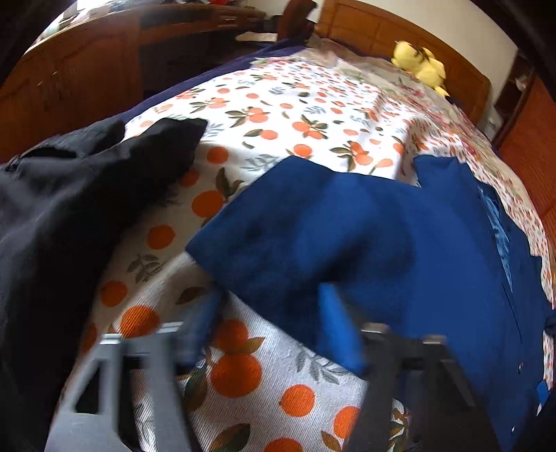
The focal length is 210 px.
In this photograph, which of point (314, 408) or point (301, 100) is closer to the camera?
point (314, 408)

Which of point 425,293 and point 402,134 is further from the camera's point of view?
point 402,134

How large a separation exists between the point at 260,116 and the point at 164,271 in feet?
0.68

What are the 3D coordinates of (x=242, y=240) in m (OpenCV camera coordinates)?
(-0.016, 0.004, 0.110)

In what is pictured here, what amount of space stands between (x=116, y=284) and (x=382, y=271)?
148 millimetres

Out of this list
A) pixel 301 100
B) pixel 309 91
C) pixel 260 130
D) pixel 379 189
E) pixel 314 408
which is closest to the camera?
pixel 314 408

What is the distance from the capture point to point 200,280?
0.339 feet

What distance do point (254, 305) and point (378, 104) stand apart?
0.45 m

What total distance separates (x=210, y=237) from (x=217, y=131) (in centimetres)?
14.0

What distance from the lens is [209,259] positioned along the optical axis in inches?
4.02

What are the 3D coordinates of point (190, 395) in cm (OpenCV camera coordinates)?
(-3.7, 7.4, 7.2)

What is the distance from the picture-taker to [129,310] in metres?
0.08

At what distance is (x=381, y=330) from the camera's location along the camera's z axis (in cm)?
6.8

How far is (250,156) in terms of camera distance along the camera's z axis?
0.18 metres

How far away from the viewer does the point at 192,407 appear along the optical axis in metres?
0.07

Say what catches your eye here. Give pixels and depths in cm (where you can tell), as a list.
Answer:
- black garment (70, 216)
- orange-print sheet (278, 115): 23.5 cm

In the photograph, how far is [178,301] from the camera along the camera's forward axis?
3.69 inches

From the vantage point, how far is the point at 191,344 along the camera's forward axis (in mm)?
63
